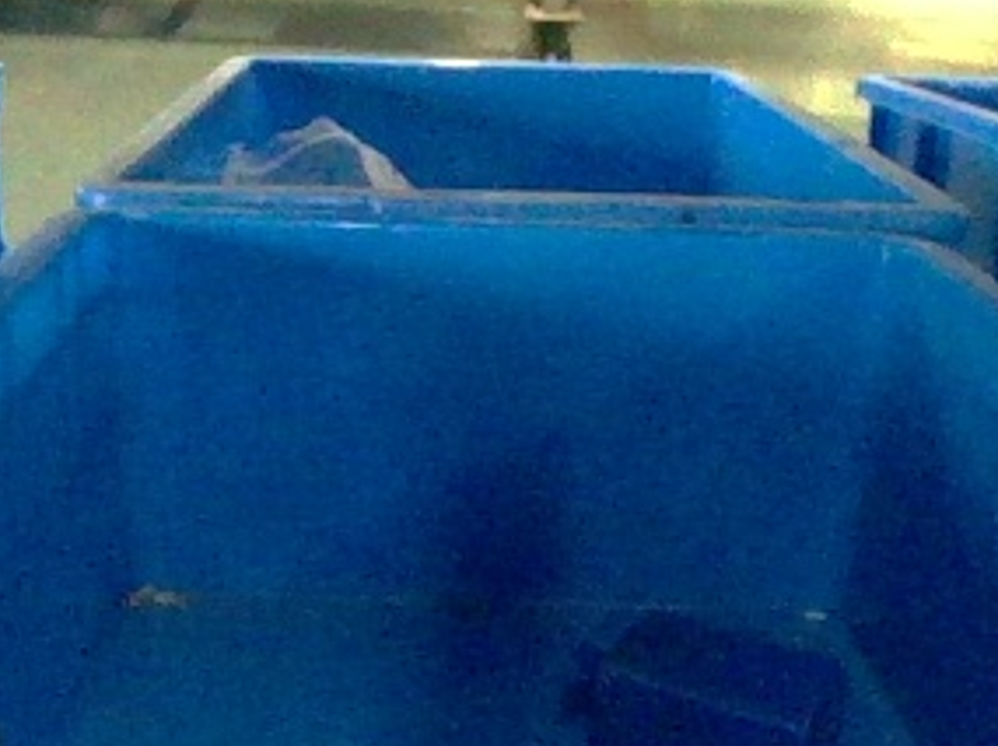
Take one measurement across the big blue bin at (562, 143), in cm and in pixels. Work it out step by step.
Actual size ≈ 34.1 cm
Edges: (151, 127), (872, 156)
Size in the image = sqrt((872 - 151)^2 + (156 - 127)^2) = 722 px
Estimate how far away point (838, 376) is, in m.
0.53
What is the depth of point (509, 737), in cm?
48.7
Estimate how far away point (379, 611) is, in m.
0.56
